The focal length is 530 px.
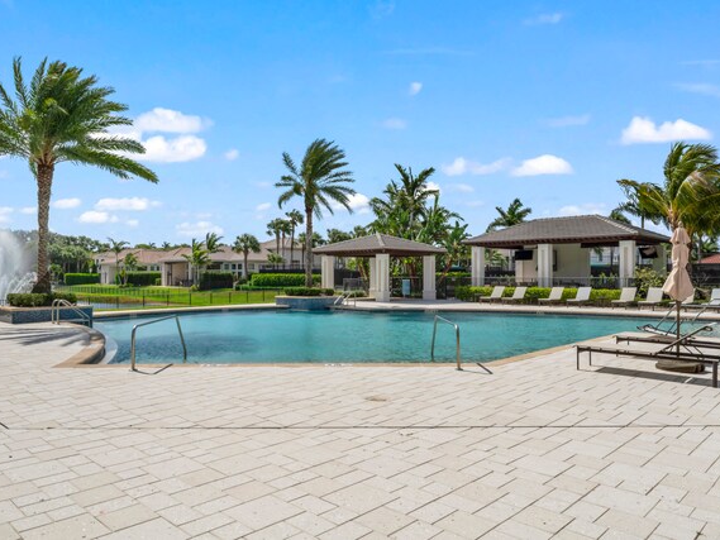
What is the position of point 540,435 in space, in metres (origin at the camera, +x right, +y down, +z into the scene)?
(1.75, 1.60, 5.19)

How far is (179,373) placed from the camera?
8.33 meters

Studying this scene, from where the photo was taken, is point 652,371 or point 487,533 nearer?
point 487,533

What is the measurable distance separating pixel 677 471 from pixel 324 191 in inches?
1058

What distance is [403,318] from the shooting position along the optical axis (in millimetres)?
21775

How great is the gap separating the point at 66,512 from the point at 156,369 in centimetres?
537

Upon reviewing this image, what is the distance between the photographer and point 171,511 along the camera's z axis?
11.5ft

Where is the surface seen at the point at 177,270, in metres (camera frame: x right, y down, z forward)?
(-21.32, -0.01, 62.19)

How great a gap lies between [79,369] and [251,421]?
15.0 ft

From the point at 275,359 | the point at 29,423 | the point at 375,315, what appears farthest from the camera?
the point at 375,315

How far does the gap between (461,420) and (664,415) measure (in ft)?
7.49

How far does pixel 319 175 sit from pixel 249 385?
22885 millimetres

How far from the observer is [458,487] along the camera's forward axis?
3922mm

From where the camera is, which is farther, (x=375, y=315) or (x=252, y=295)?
(x=252, y=295)

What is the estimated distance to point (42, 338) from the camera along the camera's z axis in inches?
504

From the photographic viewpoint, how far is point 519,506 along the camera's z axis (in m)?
3.61

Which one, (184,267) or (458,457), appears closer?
(458,457)

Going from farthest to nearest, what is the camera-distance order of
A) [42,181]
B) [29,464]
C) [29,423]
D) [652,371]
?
[42,181] → [652,371] → [29,423] → [29,464]

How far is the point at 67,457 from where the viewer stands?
4522 mm

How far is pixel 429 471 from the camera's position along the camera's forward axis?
4250 mm

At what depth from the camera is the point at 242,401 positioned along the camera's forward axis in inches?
256

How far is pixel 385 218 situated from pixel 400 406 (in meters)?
35.6

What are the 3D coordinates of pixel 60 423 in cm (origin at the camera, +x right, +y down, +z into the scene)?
(-315, 161, 557)
